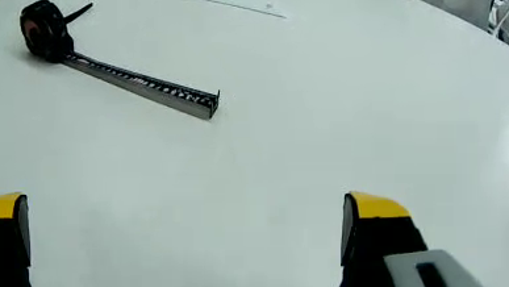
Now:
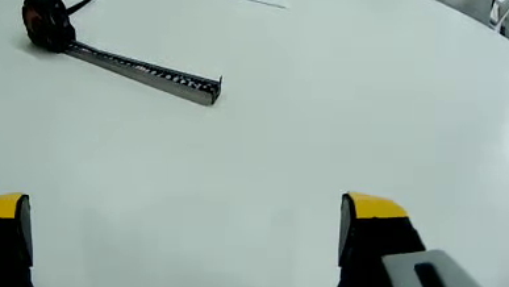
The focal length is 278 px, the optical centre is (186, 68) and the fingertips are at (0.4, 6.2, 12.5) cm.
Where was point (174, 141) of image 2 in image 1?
[172, 155]
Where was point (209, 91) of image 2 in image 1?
[207, 105]
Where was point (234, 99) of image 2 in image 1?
[233, 112]
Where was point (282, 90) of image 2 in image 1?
[279, 102]
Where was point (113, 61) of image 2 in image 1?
[111, 72]
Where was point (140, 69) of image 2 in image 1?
[137, 81]
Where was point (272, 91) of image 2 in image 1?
[270, 103]
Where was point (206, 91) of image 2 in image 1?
[204, 105]
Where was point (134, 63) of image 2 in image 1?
[132, 76]
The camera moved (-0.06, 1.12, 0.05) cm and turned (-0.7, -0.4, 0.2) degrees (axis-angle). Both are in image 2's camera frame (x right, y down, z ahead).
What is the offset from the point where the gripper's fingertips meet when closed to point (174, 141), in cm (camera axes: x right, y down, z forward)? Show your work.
Match in image 1: (172, 155)
Lens distortion: too large to triangulate
Depth by eye: about 26.0 cm
Right of the camera = (x - centre x) * depth / focal length = (174 - 186) * 26.0 / 278 = -1.1 cm
Down from the camera = (y - centre y) * depth / focal length = (141 - 68) * 26.0 / 278 = 6.8 cm
From the fingertips = (right, down, depth) - fingertips = (-1.1, 6.8, 26.0) - (0.4, 6.2, 12.5) = (-1.5, 0.6, 13.5) cm
Between the fingers? no
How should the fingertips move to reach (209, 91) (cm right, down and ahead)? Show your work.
Match in image 1: (207, 105)
Lens distortion: small
With the camera's turn undone = (207, 105) rotated by (0.7, 0.4, -0.2) degrees = (209, 101)
Parallax in y = 101 - 91 = 10 px
Pixels from centre = 101 - 68 = 33 px
Depth = (focal length * move down - pixels from centre * move ahead) / parallax = (278 * 1.12 - 33 * 0.05) / 10 = (311.36 - 1.65) / 10 = 309.71 / 10 = 31.0 cm
Right of the camera = (x - centre x) * depth / focal length = (209 - 186) * 31.0 / 278 = 2.6 cm
Down from the camera = (y - centre y) * depth / focal length = (91 - 68) * 31.0 / 278 = 2.6 cm
From the fingertips = (right, down, depth) - fingertips = (2.6, 2.6, 31.0) - (0.4, 6.2, 12.5) = (2.2, -3.6, 18.5) cm
Between the fingers? no
